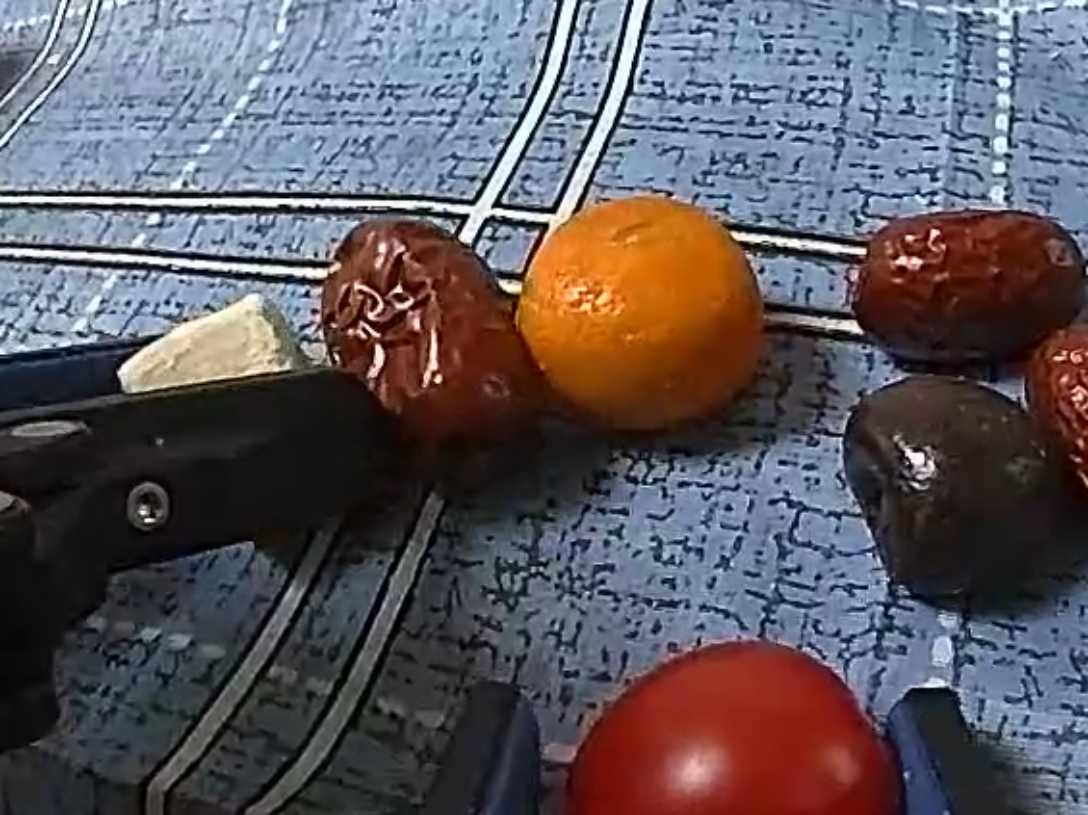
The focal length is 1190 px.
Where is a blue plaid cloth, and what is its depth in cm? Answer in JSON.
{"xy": [913, 47], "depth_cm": 20.3}
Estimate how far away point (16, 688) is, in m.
0.07
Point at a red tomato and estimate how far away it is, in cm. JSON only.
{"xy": [730, 792], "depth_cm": 10.1}
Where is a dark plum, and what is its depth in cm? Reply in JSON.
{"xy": [961, 490], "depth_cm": 12.9}
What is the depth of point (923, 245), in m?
0.15
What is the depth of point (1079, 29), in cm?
20.4
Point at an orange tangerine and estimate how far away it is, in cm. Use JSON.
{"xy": [638, 311], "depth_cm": 14.6}
